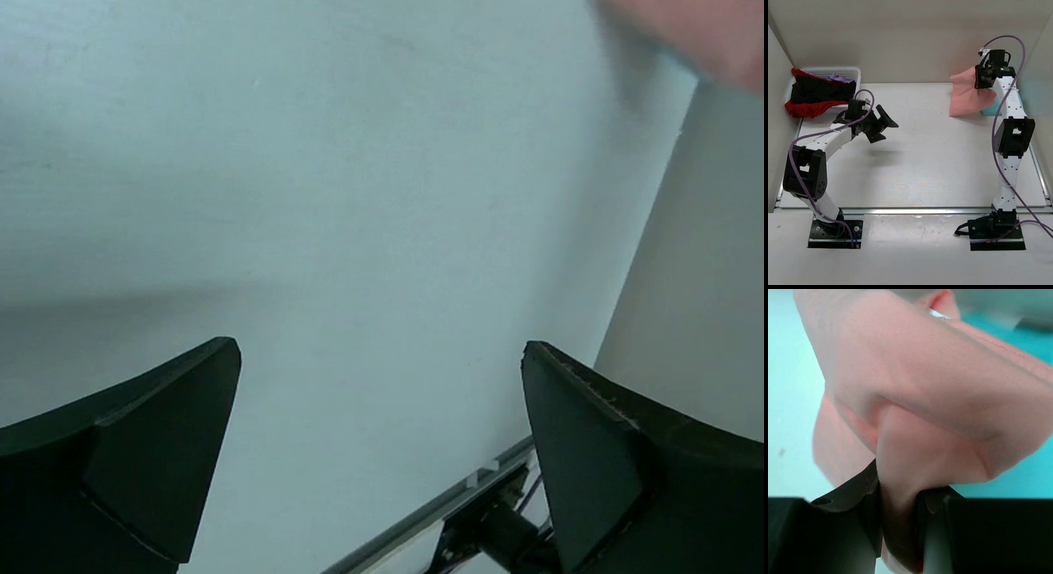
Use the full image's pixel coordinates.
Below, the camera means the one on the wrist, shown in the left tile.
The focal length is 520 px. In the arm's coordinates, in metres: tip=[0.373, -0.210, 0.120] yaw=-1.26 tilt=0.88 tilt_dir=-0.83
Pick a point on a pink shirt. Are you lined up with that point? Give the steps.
Pink shirt: at (725, 16)
Where the gripper would land if lowered vertically: (183, 235)
Error right in the image ≈ 0.377 m
Error up in the image ≈ 0.064 m
Image right, in the arm's axes = (cos(yaw), sin(yaw)) = (cos(-1.26), sin(-1.26)) = (0.306, -0.952)
Image up, in the arm's axes = (-sin(yaw), cos(yaw)) = (0.952, 0.306)
Move = error right × image right + error up × image up = 0.377 × (0.306, -0.952) + 0.064 × (0.952, 0.306) = (0.176, -0.339) m
Goal = tip + move = (0.373, -0.210) + (0.176, -0.339) = (0.549, -0.549) m
Distance to move = √(0.176² + (-0.339)²) = 0.382 m
Lined up (within 0.02 m)? 0.382 ≥ 0.02, so no
